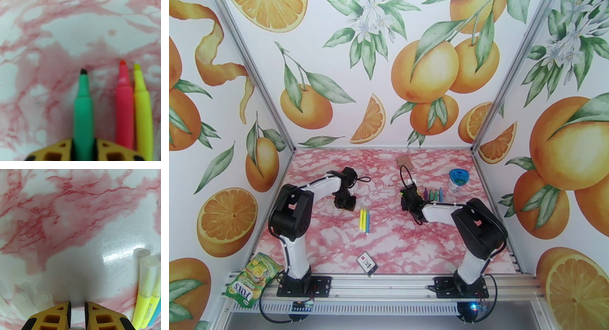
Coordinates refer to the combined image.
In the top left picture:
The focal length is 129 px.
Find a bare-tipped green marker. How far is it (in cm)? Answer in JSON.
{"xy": [83, 116], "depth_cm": 8.5}
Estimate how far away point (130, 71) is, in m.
0.12
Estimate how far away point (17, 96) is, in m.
0.11
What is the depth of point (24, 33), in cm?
12.9
